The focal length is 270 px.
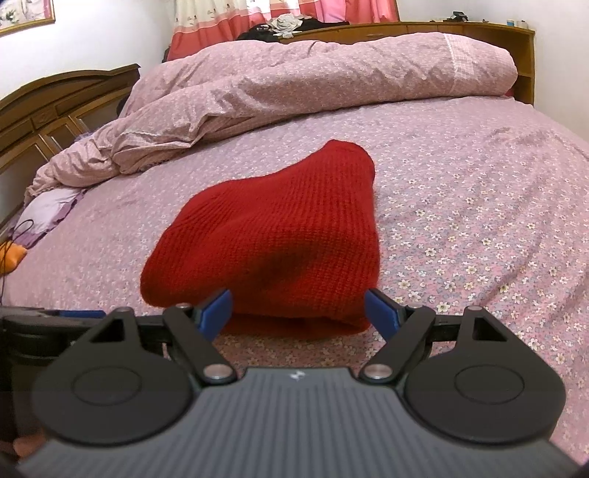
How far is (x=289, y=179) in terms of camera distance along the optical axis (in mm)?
268

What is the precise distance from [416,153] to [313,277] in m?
0.349

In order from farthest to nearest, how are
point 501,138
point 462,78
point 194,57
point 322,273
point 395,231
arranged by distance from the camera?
point 194,57 → point 462,78 → point 501,138 → point 395,231 → point 322,273

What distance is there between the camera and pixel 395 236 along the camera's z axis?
0.292 metres

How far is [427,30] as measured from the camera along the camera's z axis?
1678 millimetres

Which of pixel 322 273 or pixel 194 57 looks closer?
pixel 322 273

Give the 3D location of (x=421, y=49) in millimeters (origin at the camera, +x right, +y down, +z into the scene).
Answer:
(378, -550, 652)

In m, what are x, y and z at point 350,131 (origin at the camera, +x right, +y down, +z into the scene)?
(0.114, -0.213, 0.573)

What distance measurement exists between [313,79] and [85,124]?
1440 mm

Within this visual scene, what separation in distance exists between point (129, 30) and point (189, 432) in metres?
2.731

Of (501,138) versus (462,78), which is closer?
(501,138)

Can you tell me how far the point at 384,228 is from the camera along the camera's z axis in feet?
1.002

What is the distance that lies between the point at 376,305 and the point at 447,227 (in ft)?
0.699

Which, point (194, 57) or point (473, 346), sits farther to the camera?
point (194, 57)

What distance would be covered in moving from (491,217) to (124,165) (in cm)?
94.2

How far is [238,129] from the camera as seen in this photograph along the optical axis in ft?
2.359

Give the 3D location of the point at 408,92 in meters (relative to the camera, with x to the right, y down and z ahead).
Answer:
(0.306, -0.375, 0.652)

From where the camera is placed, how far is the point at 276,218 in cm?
21.1

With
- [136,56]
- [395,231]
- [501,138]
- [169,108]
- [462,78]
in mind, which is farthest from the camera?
[136,56]

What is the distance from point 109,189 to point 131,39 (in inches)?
76.95

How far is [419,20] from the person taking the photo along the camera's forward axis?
192.5cm

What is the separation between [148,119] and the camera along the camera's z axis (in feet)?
2.326

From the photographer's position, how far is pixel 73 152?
2.479 feet
